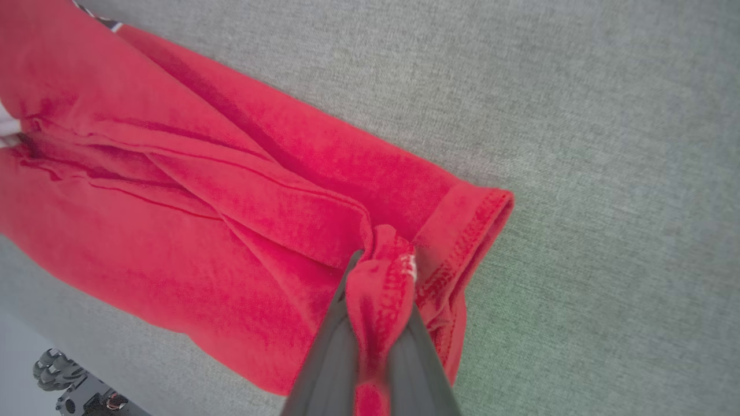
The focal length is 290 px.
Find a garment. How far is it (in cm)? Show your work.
Position in the image: (196, 195)
Opposite edges: (169, 328), (275, 89)
Size in the image = √((275 - 169)² + (328 - 89)²) = 261 px
Actual size ≈ 12.8 cm
Depth = focal length · actual size / size in the image = 290 · 12.8 / 261 = 14.2 cm
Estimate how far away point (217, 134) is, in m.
0.123
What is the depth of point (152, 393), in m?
0.163
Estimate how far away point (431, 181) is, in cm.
11.1
